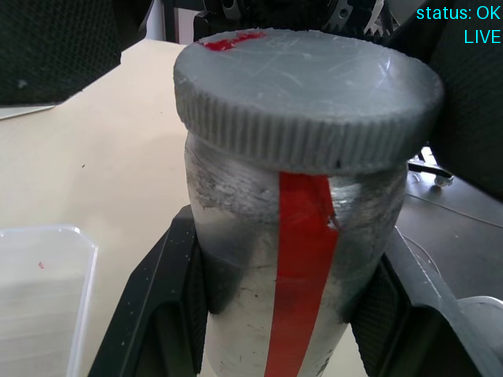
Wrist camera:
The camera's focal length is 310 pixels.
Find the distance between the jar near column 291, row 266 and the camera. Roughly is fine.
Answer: 6 cm
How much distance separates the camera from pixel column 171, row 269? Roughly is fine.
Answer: 6 cm
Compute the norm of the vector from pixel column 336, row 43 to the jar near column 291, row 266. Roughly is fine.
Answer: 5 cm
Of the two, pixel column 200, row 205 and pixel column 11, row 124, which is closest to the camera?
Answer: pixel column 200, row 205
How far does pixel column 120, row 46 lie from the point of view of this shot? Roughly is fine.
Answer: 6 cm
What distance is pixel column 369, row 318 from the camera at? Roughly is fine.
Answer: 7 cm
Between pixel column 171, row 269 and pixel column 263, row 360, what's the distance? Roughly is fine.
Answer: 3 cm
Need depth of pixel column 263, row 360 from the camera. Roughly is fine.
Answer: 8 cm
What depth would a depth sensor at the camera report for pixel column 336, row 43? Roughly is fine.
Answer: 7 cm
